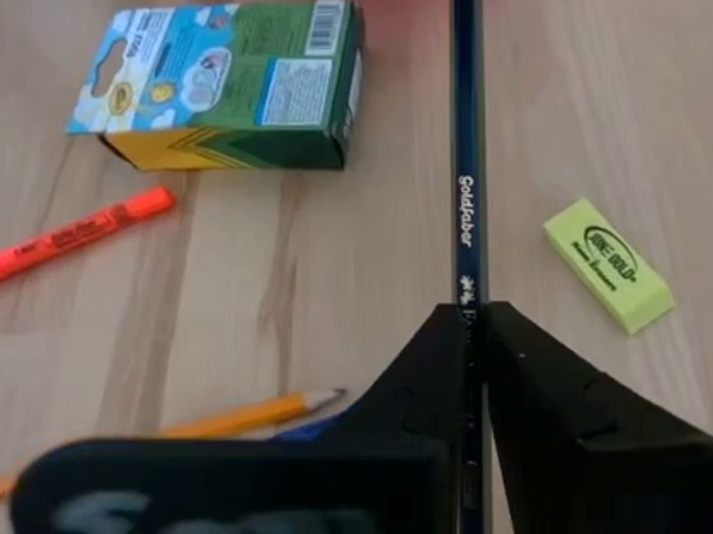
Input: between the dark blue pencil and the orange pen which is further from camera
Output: the orange pen
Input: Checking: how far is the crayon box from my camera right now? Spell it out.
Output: twenty-three centimetres
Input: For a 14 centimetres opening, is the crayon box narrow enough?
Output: yes
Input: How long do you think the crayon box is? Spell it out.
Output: twelve centimetres
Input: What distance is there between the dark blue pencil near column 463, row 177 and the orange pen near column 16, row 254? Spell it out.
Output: twenty-one centimetres
